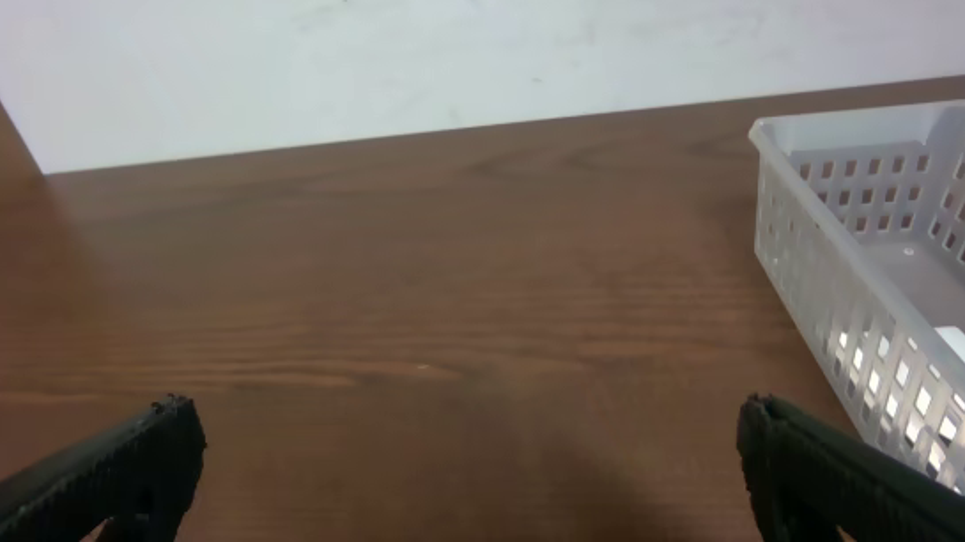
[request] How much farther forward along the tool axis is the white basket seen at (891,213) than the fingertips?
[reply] 25.6 cm
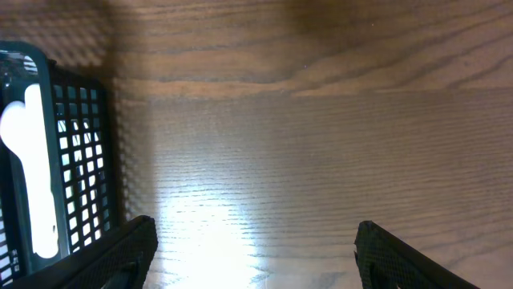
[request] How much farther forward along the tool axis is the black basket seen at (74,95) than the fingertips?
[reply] 12.1 cm
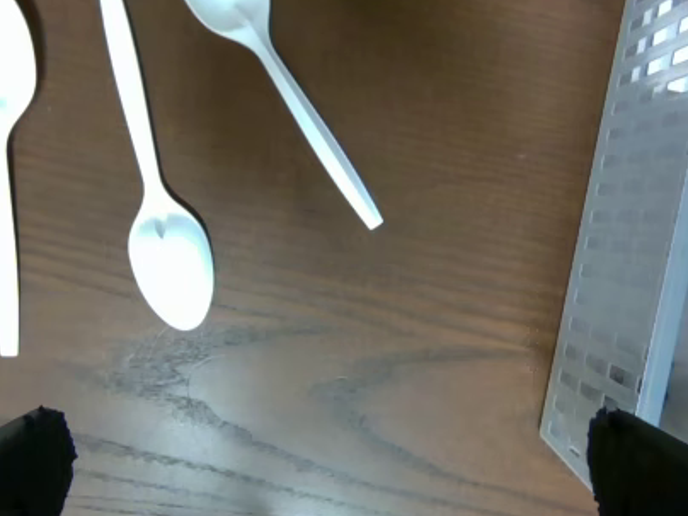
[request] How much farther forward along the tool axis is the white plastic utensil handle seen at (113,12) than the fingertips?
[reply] 20.2 cm
